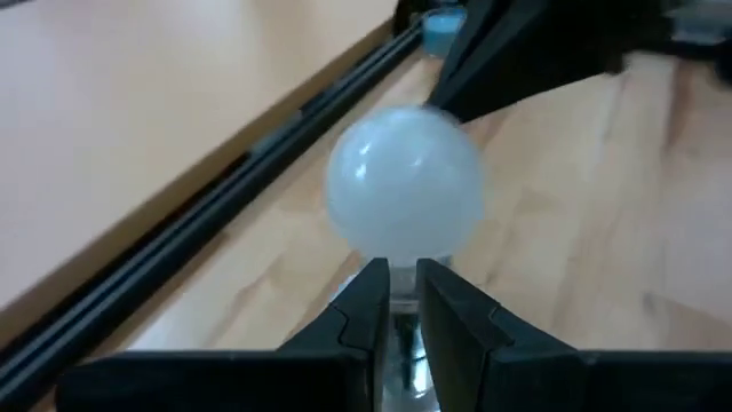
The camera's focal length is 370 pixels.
If the arm drove the camera straight at either of the bulb near (405, 177) or the black frame rail near (72, 330) at the same speed, which would leave more time to stop before impact? Answer: the black frame rail
Moving the black frame rail near (72, 330) and the bulb near (405, 177) only sideways so that one eclipses the other as seen from the camera, which does the eclipsing, the black frame rail near (72, 330) or the bulb near (405, 177)? Answer: the bulb
If the photo is cropped starting at the lower edge, would the black frame rail near (72, 330) be removed before the bulb near (405, 177)? Answer: yes
Two claims: the bulb near (405, 177) is to the left of the black frame rail near (72, 330), or the bulb near (405, 177) is to the right of the black frame rail near (72, 330), from the camera's view. Which direction appears in the true claim: left or right? Answer: right
